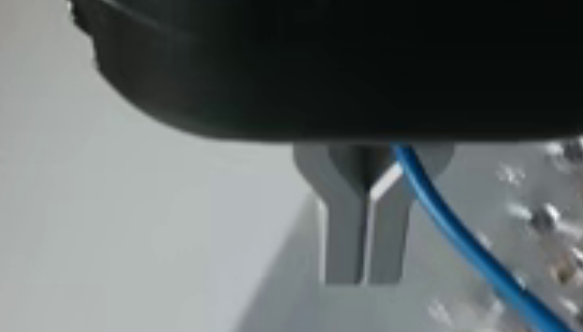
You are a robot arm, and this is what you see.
Judging by eye, the spot at pixel (571, 195) is 23.9 cm from the camera.
For the spot at pixel (430, 275) versus the spot at pixel (1, 117), closer to the camera is the spot at pixel (430, 275).
From where the picture was taken, the spot at pixel (581, 282) is about 22.6 cm away.
Compared with the spot at pixel (458, 278), the spot at pixel (198, 172) is farther from the lens by 4.7 cm.
